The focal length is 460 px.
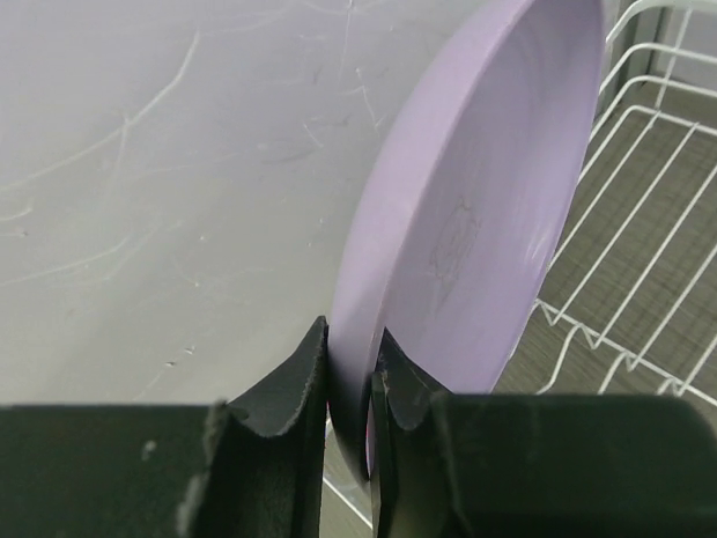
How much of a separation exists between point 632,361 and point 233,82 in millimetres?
327

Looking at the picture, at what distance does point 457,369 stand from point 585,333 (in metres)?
0.17

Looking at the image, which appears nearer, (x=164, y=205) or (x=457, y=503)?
(x=457, y=503)

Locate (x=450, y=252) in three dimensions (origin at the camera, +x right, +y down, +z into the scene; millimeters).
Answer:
(36, -6, 178)

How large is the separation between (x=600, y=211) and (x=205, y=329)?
12.75 inches

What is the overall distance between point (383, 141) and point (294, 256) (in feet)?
0.30

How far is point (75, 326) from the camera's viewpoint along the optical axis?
0.23 meters

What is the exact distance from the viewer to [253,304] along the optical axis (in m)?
0.30

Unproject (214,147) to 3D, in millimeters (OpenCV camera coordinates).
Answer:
(-67, -57, 213)

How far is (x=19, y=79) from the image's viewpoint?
15.3cm

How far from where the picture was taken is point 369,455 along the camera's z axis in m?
0.11

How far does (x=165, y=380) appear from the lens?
29.4 centimetres

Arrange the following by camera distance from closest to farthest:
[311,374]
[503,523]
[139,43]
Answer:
[503,523]
[311,374]
[139,43]

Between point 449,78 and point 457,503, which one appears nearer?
point 457,503

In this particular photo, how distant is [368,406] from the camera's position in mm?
108

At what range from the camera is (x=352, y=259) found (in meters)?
0.10

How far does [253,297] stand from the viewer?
29.7 centimetres

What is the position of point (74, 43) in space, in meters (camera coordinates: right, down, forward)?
(-0.098, -0.078, 0.156)

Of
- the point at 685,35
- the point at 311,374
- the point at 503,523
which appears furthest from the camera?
the point at 685,35

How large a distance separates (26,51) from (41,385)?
0.17 m

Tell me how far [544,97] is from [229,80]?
0.427 ft

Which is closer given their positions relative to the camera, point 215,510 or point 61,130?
point 215,510

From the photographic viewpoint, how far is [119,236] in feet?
0.69
